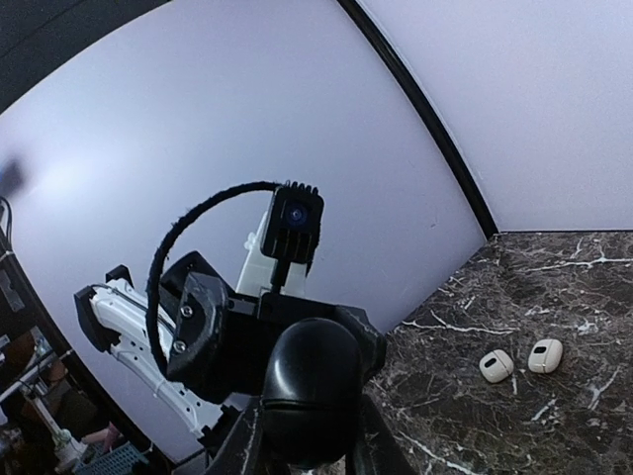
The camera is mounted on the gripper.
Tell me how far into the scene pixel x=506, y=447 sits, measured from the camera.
29.4 centimeters
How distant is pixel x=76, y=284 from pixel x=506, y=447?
79.3 centimeters
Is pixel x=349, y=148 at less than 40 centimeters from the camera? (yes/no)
No
